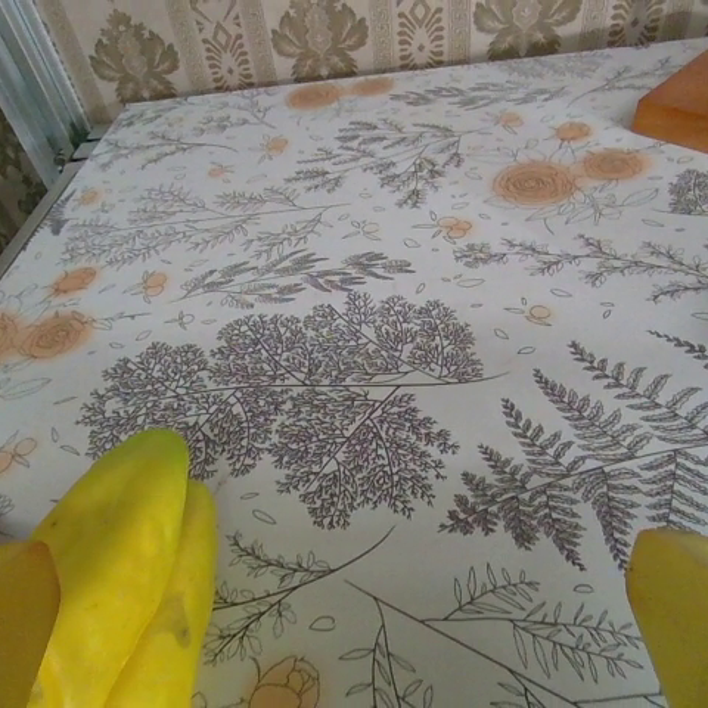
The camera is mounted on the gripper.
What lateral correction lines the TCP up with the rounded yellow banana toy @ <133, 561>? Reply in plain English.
The TCP must translate sideways to align with the rounded yellow banana toy @ <133, 561>, by 1.8 in left.

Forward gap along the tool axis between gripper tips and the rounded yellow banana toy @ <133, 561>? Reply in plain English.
To be level with the rounded yellow banana toy @ <133, 561>, the gripper must still advance 1.0 in.

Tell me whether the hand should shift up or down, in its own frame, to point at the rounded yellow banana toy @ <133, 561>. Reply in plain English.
To aim directly at the rounded yellow banana toy @ <133, 561>, the end effector must shift, in its own frame, down.

